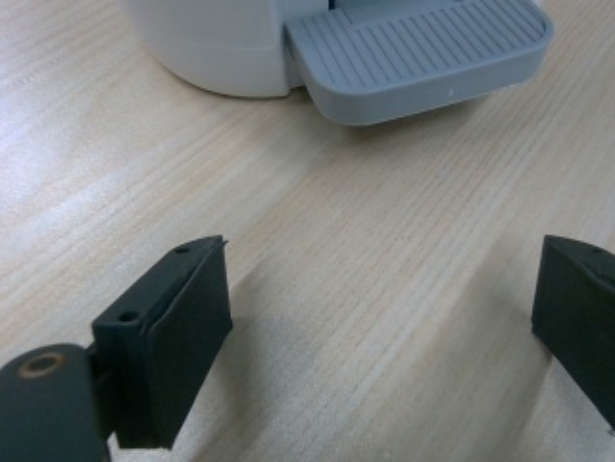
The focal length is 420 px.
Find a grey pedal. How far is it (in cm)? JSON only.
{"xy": [396, 58], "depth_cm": 11.3}
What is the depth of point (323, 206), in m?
0.123
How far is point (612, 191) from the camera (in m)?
0.127
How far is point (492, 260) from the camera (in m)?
0.115
